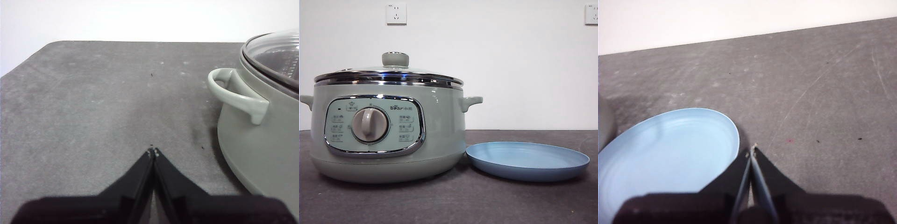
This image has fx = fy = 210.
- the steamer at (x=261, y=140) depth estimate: 19 centimetres
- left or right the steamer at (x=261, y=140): Right
